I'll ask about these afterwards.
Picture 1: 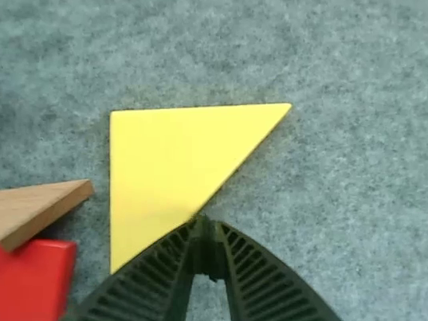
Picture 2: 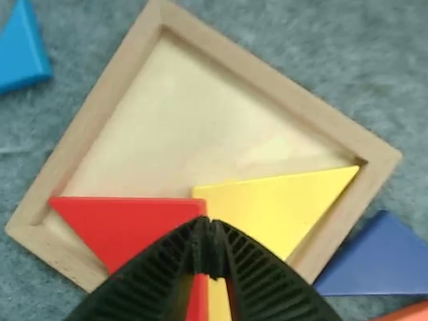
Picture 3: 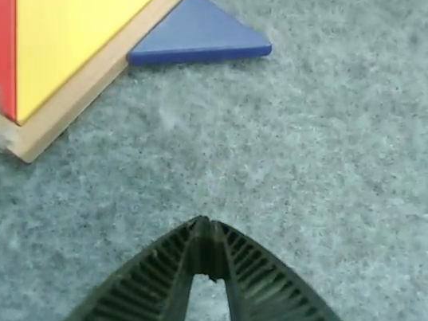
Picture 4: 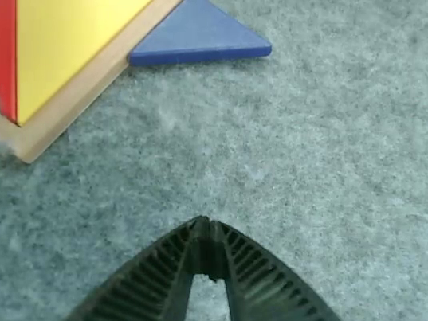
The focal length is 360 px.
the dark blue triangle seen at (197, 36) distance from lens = 17 centimeters
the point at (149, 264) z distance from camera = 10 centimeters
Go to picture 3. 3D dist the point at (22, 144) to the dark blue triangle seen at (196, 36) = 9 centimeters
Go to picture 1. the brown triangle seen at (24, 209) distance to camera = 13 centimeters
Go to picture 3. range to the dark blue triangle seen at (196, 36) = 17 centimeters
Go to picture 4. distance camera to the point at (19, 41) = 16 centimeters
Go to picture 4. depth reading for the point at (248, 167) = 16 centimeters
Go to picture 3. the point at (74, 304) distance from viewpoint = 14 centimeters
